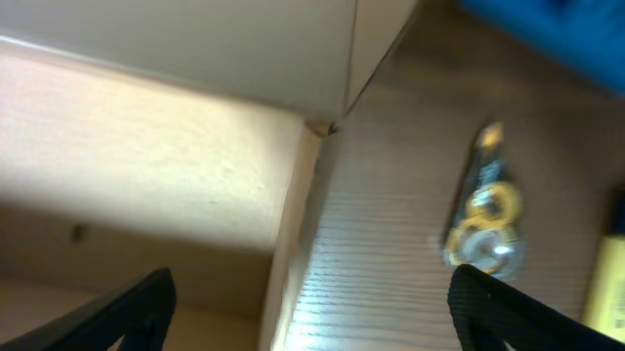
the yellow highlighter lateral side vs the fingertips - Right.
TCP to the yellow highlighter along tool axis - 8 centimeters.
hand-cam up/down offset from the gripper's centerline to the yellow highlighter - 10 centimeters down.
